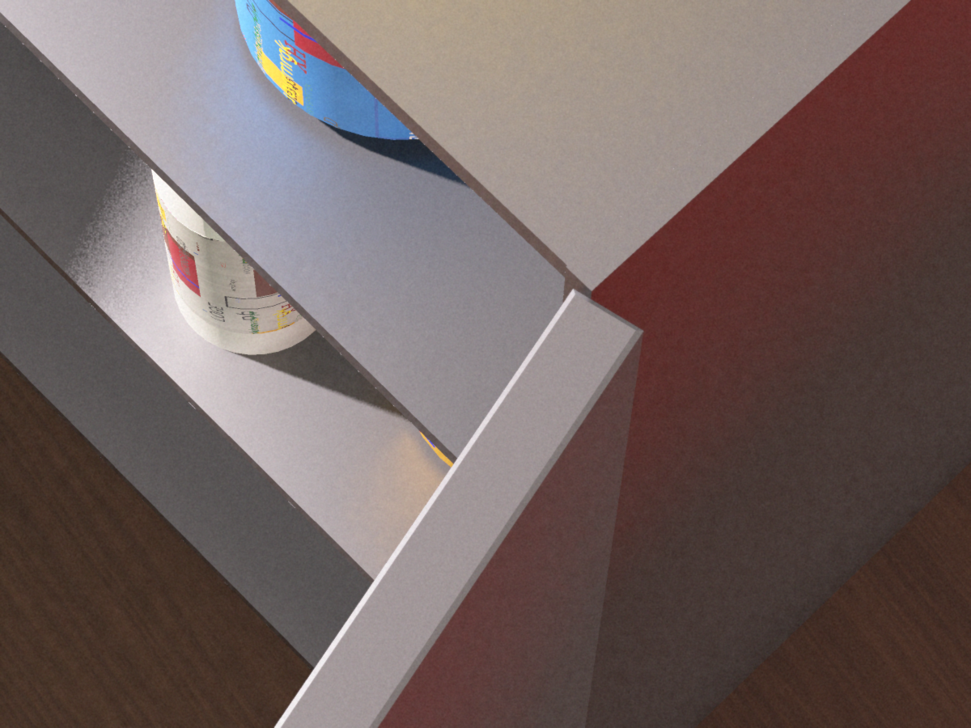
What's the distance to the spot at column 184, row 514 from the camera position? Approximately 109.2 cm.
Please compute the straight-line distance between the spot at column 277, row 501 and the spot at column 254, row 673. Approximately 5.1 cm.
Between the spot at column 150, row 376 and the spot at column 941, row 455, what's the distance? Approximately 23.7 cm.
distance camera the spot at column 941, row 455 Approximately 105.3 cm.
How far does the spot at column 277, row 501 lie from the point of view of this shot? Approximately 109.3 cm.
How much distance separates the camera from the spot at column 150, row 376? Approximately 110.6 cm.
